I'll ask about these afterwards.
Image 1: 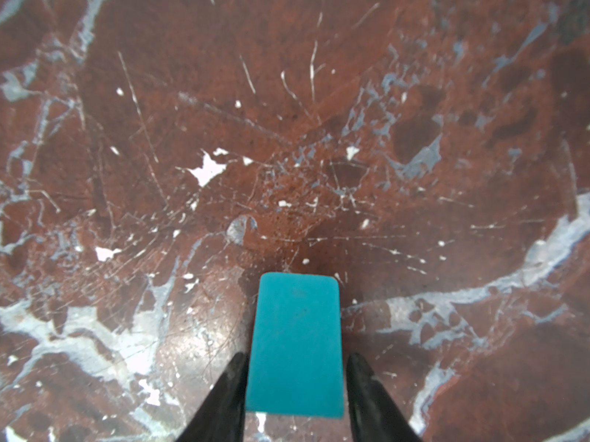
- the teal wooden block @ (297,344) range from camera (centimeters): 8
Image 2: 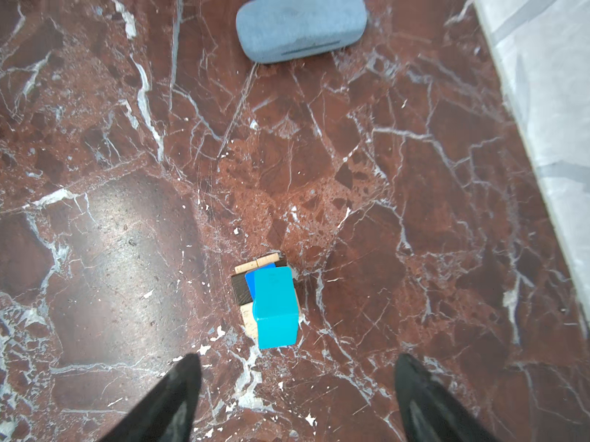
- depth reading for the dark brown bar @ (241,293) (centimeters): 26
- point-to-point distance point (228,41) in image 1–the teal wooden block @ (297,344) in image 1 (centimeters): 10
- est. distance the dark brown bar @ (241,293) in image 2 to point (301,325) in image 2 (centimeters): 8
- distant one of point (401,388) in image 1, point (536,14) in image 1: point (401,388) in image 1
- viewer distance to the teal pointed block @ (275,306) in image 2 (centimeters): 18
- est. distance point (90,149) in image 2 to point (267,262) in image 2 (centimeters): 23
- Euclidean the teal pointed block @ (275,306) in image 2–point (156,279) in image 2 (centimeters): 17
